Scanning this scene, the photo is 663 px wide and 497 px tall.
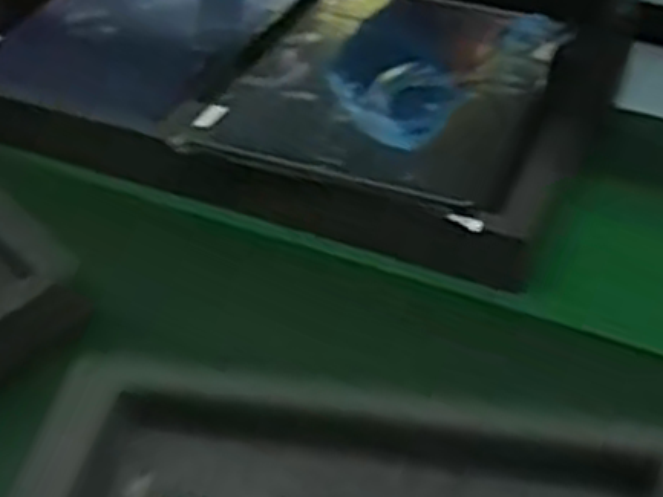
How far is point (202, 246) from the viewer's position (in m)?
0.604

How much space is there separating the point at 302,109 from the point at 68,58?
179 mm

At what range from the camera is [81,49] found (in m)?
0.702

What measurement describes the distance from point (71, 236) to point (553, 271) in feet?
0.917

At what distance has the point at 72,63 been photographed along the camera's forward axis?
0.688 meters

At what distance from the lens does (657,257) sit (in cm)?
61.5

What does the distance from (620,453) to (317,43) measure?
1.260 ft

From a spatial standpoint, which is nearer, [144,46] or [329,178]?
[329,178]

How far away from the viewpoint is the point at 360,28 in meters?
0.685

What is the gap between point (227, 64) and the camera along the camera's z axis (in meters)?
0.683

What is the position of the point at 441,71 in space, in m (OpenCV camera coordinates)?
(0.068, -0.110, 0.653)

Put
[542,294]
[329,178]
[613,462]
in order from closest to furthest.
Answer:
[613,462] < [329,178] < [542,294]

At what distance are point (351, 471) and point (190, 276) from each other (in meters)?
0.250

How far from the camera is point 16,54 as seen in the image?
27.68 inches

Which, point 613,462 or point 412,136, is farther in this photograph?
point 412,136

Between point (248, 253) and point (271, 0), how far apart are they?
8.81 inches

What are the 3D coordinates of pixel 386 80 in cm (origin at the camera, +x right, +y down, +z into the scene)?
(3.3, -10.2, 64.0)

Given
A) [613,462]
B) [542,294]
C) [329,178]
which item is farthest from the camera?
[542,294]

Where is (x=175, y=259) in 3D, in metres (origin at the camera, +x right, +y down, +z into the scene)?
(-0.087, 0.006, 0.603)

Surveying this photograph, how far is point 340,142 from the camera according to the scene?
0.591 m

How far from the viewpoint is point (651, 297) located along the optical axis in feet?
2.011

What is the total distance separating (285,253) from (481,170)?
120mm
